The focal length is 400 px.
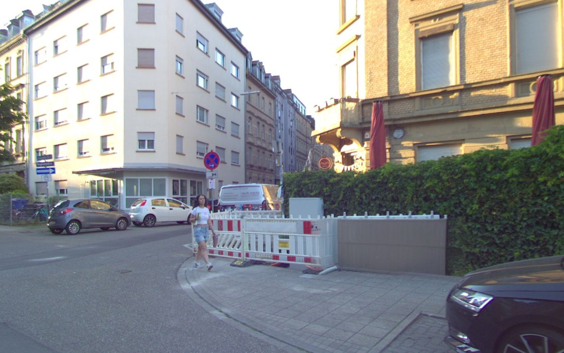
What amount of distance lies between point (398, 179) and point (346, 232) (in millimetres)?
1618

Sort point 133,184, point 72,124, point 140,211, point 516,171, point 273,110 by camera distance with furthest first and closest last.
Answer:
point 273,110 > point 72,124 > point 133,184 > point 140,211 > point 516,171

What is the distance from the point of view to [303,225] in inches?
312

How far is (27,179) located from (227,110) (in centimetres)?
1945

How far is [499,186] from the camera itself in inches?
285

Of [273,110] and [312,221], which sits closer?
[312,221]

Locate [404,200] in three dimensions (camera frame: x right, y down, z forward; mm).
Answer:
(2416, 468, 8133)

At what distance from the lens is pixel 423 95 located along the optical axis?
1498 cm

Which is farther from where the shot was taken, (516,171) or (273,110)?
(273,110)

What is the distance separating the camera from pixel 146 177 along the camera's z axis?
85.4 feet

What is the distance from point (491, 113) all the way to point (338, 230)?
8.93 metres

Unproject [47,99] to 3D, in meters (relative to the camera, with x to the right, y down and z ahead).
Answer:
(-20.13, -6.45, 32.57)

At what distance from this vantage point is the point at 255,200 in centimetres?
1340

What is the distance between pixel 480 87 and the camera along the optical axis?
13964mm

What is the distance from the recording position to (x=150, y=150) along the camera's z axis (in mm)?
26447

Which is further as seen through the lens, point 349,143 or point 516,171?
point 349,143

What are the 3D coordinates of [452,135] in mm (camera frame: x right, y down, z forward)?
(5882, -1375, 14364)

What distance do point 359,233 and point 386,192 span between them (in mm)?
1240

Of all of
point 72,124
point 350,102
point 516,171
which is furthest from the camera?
point 72,124

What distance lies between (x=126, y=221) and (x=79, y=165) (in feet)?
47.1

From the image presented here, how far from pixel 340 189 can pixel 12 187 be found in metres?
31.9

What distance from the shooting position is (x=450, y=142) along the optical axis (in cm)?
1452

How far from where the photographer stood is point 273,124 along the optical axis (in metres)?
53.0
